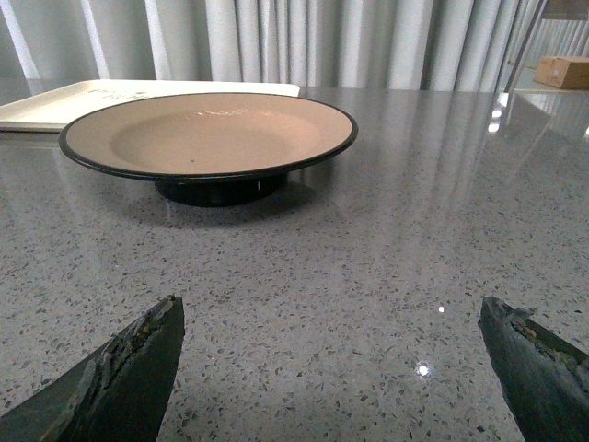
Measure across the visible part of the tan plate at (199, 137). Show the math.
True span ≈ 20.1 cm
Edge pixels: (60, 137), (355, 137)
Span in pixels = 355 - 60 = 295 px
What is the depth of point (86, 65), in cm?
72.4
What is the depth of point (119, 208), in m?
0.267
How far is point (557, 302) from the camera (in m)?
0.188
